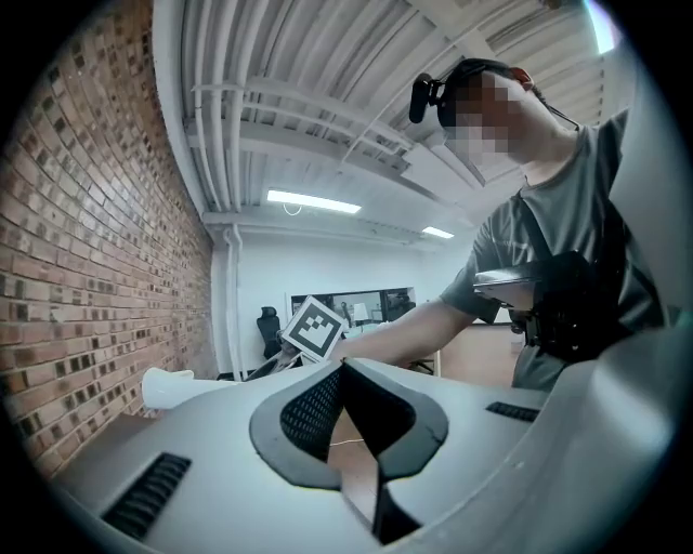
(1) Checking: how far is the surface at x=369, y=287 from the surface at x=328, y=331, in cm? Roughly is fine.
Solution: About 363 cm.
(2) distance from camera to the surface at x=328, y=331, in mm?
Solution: About 204 mm.
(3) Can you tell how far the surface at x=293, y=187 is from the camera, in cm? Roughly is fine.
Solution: About 222 cm.
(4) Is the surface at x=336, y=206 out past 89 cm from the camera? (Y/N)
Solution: Y.
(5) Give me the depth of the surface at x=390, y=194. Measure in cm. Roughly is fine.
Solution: About 254 cm.
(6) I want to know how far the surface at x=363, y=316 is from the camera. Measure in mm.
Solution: About 1826 mm.
